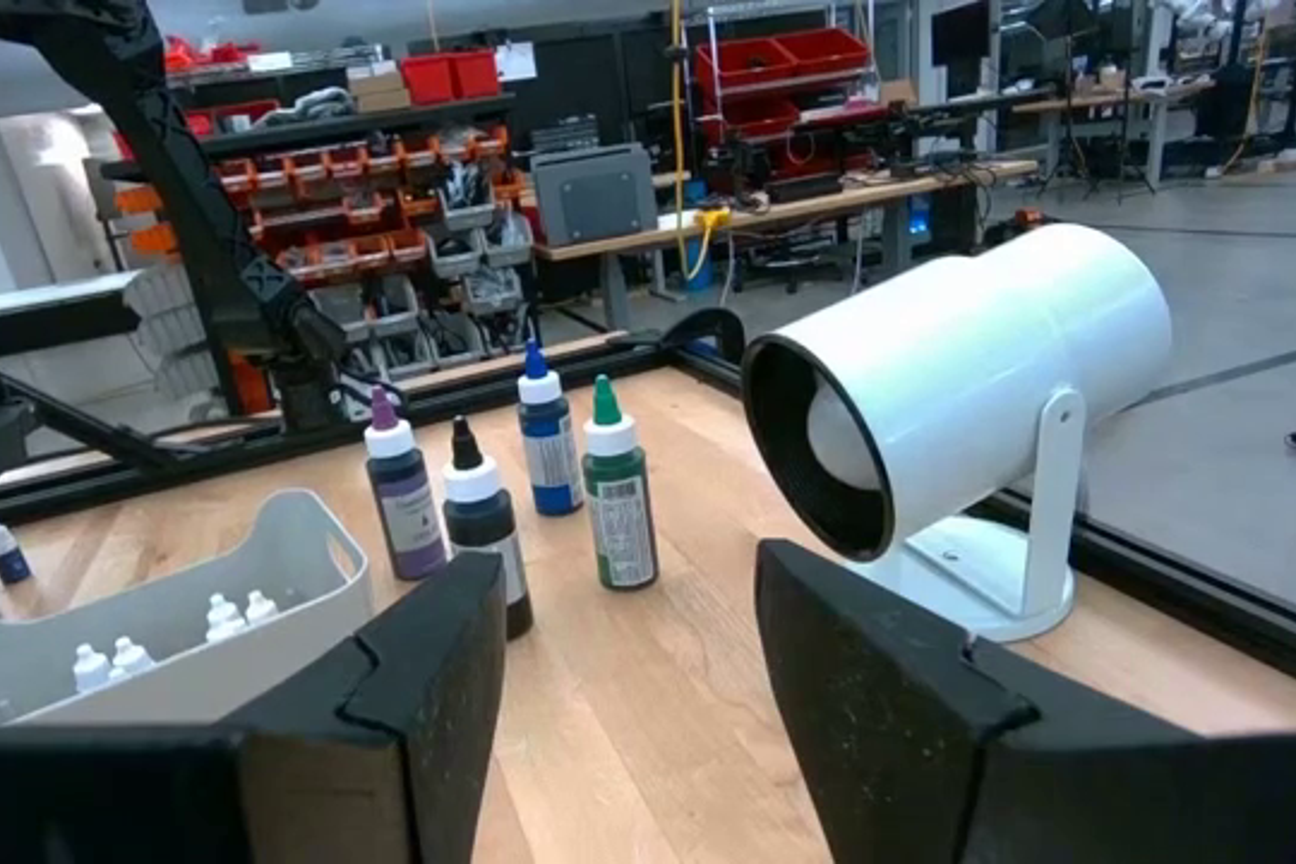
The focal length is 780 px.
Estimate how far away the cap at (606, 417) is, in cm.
41.1
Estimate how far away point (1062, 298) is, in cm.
30.1
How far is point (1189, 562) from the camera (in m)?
0.364
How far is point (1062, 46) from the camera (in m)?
3.979
